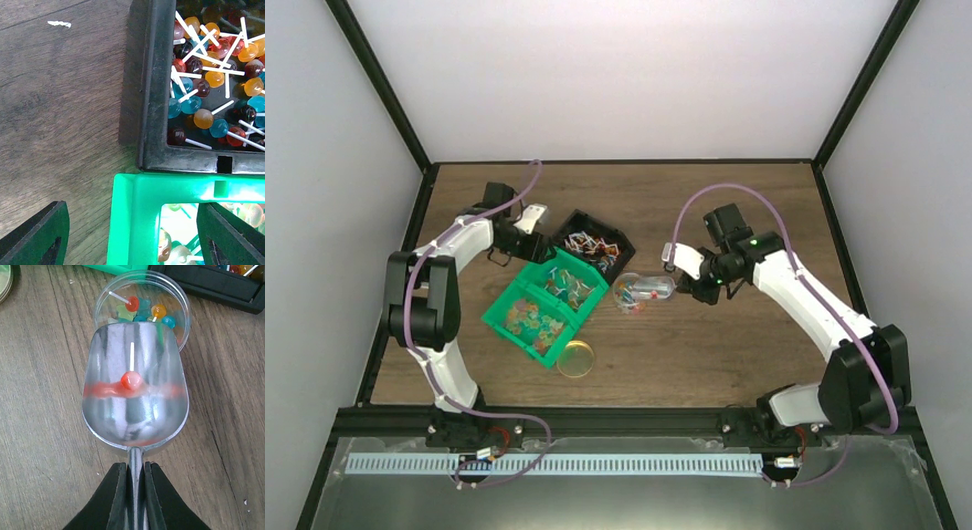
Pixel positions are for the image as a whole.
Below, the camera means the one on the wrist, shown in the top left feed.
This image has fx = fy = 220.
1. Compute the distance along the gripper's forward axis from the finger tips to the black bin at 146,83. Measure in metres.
Approximately 0.022 m.
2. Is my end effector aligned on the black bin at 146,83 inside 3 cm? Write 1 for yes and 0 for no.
0
